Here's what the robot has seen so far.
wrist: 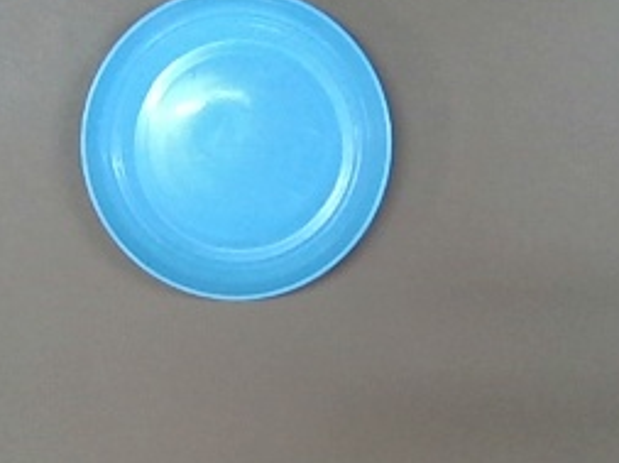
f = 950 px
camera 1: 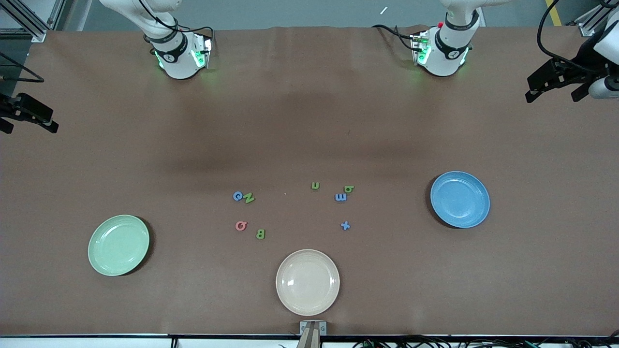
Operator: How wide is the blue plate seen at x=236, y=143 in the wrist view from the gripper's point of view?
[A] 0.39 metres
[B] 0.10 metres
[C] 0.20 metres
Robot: C
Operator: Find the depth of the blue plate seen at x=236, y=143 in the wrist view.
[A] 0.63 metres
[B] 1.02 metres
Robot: A
